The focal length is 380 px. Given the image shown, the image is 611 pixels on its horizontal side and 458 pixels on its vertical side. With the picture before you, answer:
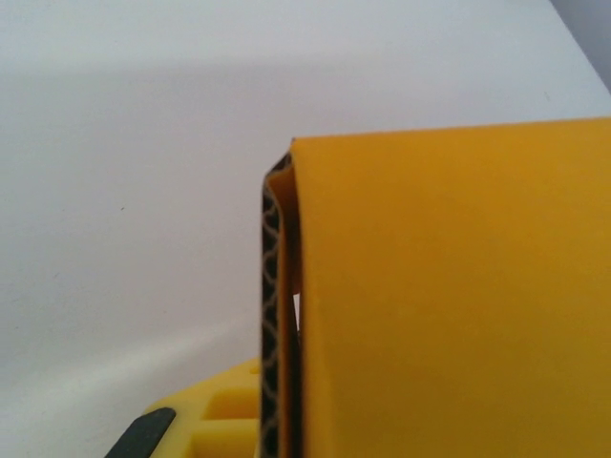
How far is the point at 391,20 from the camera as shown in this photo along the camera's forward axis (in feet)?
1.19

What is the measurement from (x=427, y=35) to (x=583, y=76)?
0.909 feet

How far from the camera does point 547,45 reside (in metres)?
0.49

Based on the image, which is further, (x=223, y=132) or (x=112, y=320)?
(x=223, y=132)

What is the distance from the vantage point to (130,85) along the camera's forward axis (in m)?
0.22

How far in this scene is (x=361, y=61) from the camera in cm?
32.1

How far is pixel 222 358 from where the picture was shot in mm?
189

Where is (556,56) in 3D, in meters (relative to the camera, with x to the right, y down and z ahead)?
(0.333, -0.226, 0.486)

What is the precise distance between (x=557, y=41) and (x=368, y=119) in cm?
39.9

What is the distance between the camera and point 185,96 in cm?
23.7

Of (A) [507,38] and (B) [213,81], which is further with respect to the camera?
(A) [507,38]

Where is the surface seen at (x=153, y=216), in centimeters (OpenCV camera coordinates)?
(-8.0, -0.7, 20.1)

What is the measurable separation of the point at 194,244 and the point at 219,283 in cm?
2.5

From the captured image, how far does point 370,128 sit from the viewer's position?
29.3 cm

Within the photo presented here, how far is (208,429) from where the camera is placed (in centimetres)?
6.6

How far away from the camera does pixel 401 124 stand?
0.31 metres

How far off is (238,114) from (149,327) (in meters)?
0.14

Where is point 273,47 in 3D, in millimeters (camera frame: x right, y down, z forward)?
(-22, -139, 285)

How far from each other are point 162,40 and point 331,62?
0.13m

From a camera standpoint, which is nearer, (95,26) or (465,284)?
(465,284)

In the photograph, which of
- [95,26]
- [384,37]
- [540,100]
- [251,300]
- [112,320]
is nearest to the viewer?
[112,320]

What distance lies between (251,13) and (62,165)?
18.6cm

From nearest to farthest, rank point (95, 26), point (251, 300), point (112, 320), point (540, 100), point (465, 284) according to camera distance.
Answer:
point (465, 284)
point (112, 320)
point (251, 300)
point (95, 26)
point (540, 100)
